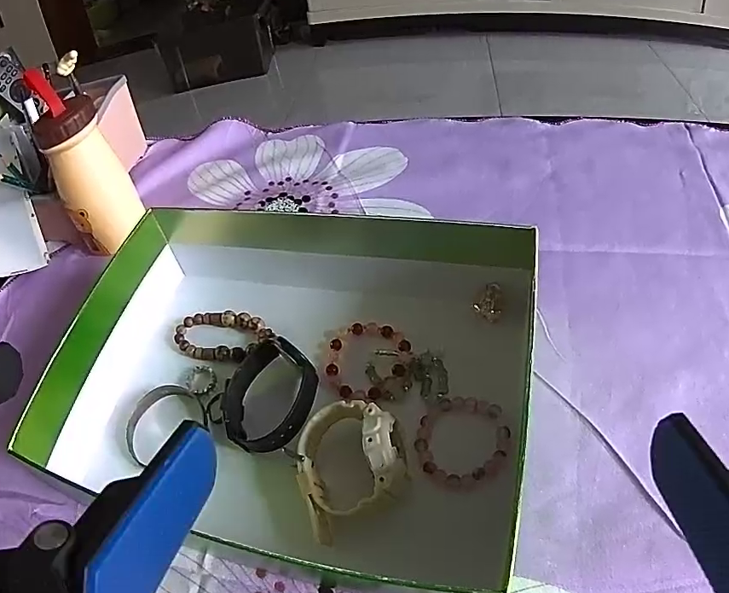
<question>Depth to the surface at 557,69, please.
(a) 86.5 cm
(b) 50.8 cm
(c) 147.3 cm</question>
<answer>c</answer>
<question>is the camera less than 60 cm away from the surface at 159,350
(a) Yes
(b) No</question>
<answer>a</answer>
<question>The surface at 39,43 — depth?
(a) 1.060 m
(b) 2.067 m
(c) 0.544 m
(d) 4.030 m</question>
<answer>b</answer>
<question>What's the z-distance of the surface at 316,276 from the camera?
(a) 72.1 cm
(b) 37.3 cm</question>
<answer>b</answer>
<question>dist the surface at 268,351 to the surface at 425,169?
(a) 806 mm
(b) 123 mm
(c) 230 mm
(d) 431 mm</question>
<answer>c</answer>
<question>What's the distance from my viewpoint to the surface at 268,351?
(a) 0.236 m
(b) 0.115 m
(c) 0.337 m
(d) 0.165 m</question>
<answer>c</answer>
